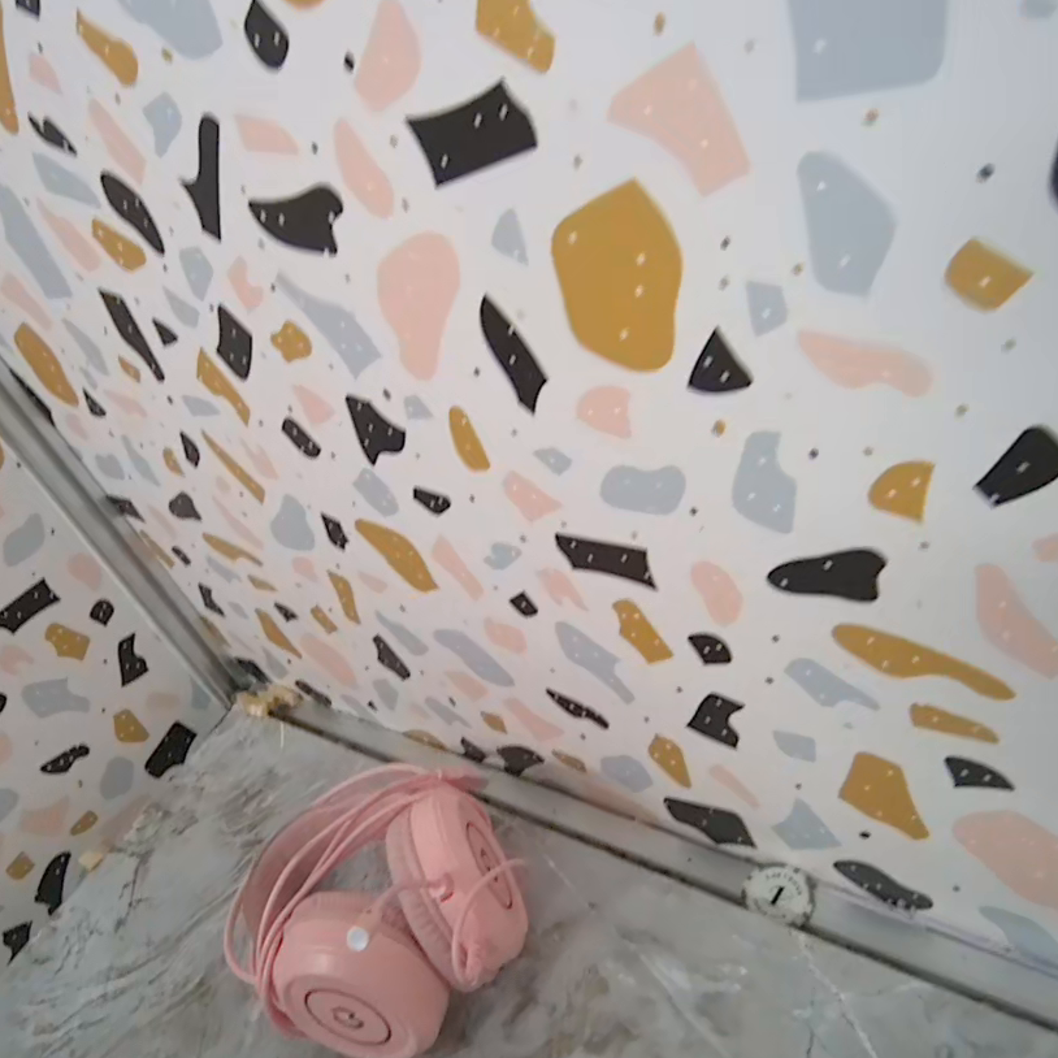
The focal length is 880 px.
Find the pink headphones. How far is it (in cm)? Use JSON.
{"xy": [360, 962], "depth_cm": 45.6}
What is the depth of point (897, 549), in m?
0.319
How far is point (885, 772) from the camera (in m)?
0.405
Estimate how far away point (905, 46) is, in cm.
21.8
